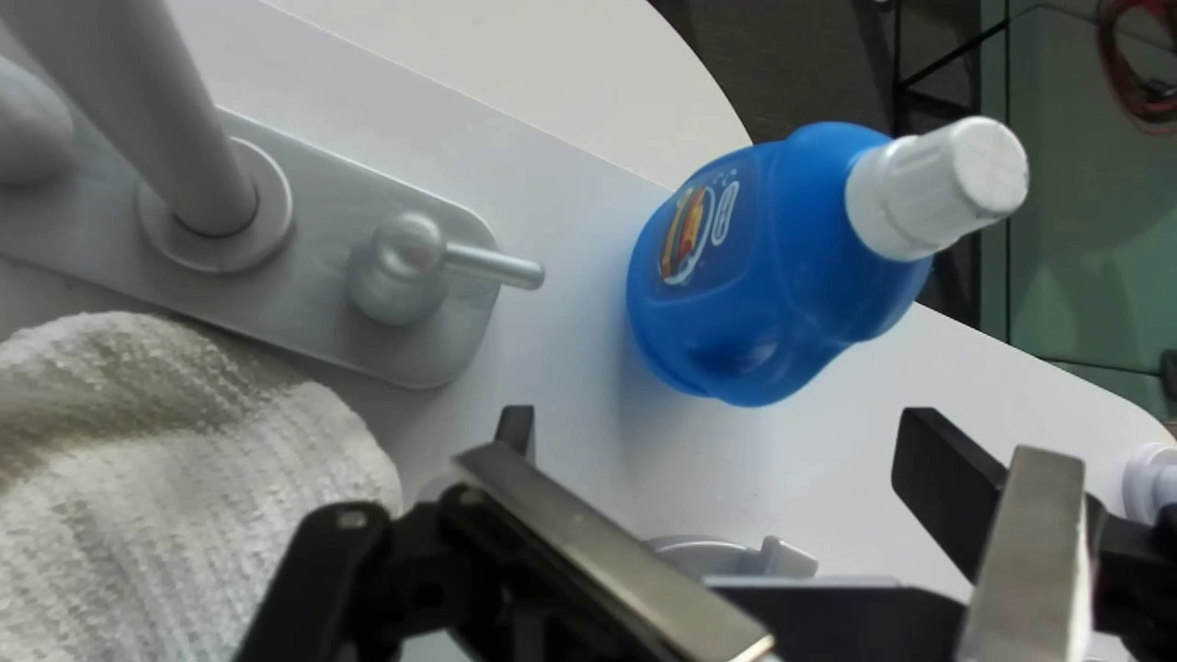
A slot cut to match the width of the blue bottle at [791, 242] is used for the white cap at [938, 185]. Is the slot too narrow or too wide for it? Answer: Too wide.
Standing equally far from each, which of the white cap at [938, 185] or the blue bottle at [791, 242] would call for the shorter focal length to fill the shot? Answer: The blue bottle.
